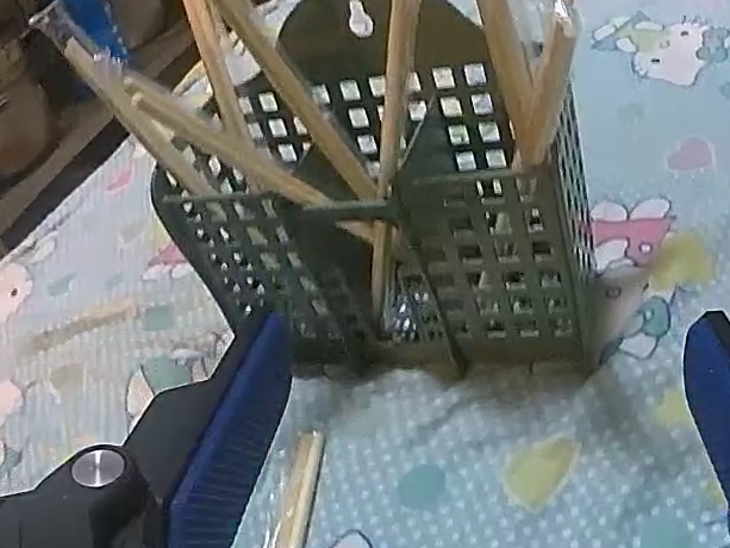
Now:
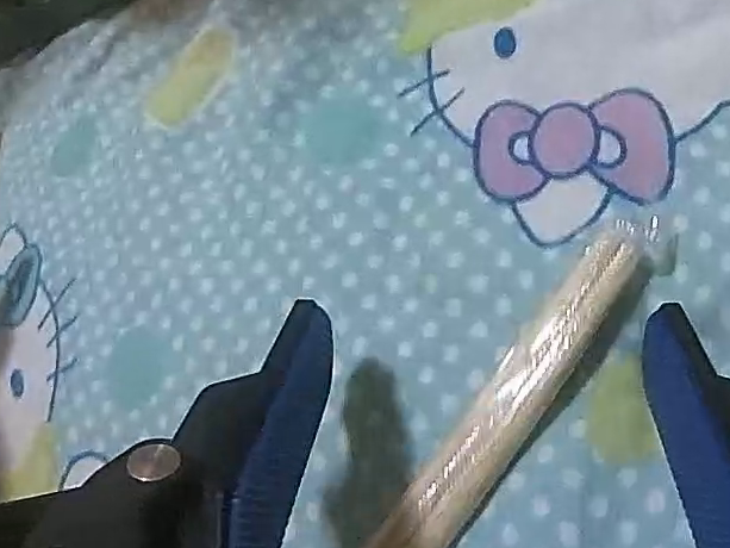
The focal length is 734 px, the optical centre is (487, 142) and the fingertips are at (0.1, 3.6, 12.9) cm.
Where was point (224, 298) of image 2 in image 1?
out of view
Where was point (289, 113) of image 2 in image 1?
[631, 523]
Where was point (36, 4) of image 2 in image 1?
[375, 343]
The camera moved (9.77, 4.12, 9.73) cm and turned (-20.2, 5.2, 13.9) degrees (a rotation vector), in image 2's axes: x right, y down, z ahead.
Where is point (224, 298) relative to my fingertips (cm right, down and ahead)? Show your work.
Match in image 1: out of view, so can't triangulate
Estimated depth ≈ 15.3 cm
Right of the camera ≈ -5.8 cm
Down from the camera ≈ 3.5 cm
From the fingertips = (right, down, depth) - fingertips = (-5.8, 3.5, 15.3) - (0.1, 3.6, 12.9) = (-5.9, -0.1, 2.4) cm
If I closed now, would that point be between the fingertips? no
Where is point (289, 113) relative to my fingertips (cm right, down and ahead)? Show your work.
Match in image 1: (631, 523)
Lens distortion: too large to triangulate
Estimated depth ≈ 17.6 cm
Right of the camera ≈ -4.9 cm
Down from the camera ≈ -0.7 cm
From the fingertips = (right, down, depth) - fingertips = (-4.9, -0.7, 17.6) - (0.1, 3.6, 12.9) = (-5.0, -4.3, 4.7) cm
If I closed now, would that point be between the fingertips? no
